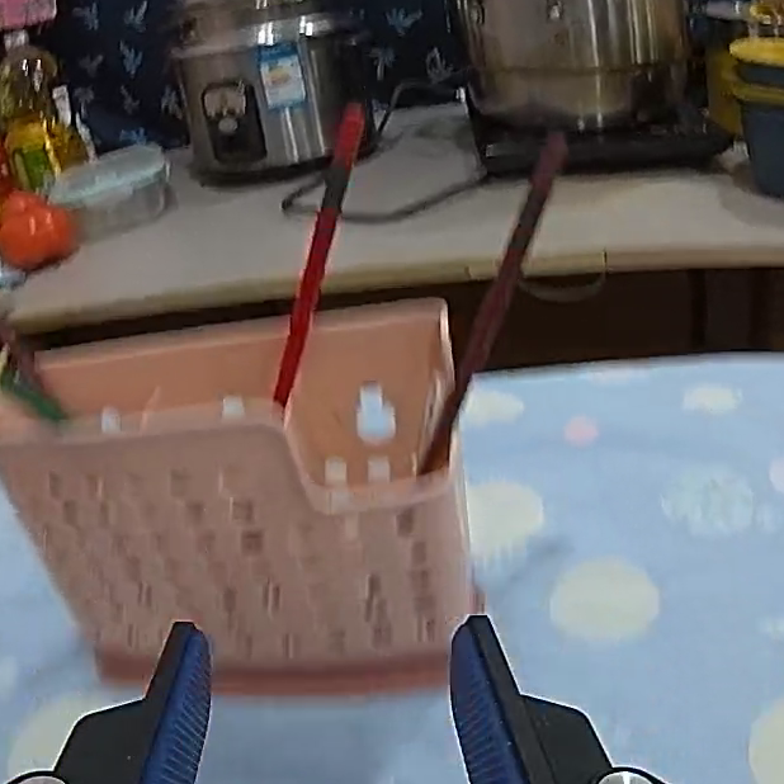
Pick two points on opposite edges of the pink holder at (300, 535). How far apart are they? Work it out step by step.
Actual size ≈ 15.7 cm
Edge pixels: (207, 329), (247, 691)
Apparent size = √((247 - 207)² + (691 - 329)²) = 364 px
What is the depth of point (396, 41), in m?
1.078
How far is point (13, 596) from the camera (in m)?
0.429
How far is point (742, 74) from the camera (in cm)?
60.6
